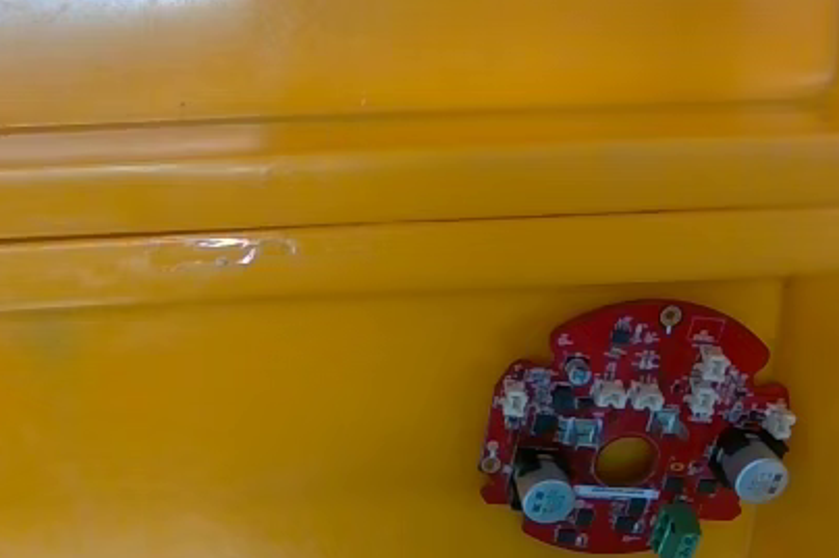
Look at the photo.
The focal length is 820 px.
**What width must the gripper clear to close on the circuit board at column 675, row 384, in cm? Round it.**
Best guess: 8 cm.

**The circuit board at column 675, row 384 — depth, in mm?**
Somewhere near 240 mm.

